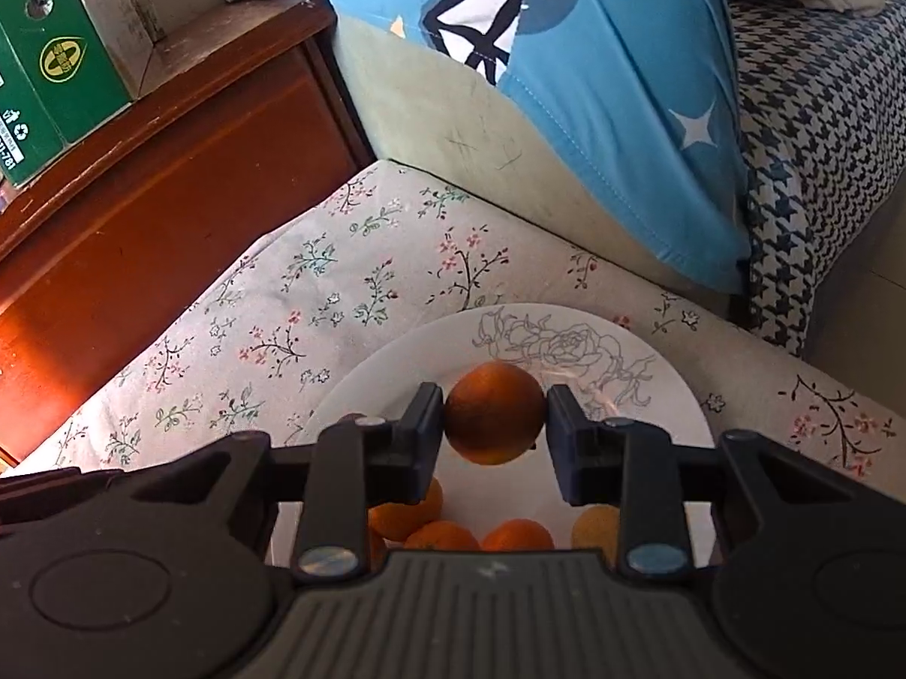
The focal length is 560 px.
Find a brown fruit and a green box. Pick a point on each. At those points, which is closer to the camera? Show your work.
Brown fruit: pixel (497, 403), depth ≈ 13.5 cm
Green box: pixel (55, 40), depth ≈ 25.9 cm
Depths: 13.5 < 25.9
Closer: brown fruit
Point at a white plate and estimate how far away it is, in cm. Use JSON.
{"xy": [613, 372], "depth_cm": 24.7}
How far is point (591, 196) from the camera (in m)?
0.283
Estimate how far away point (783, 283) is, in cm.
31.7
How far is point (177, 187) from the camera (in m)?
0.379
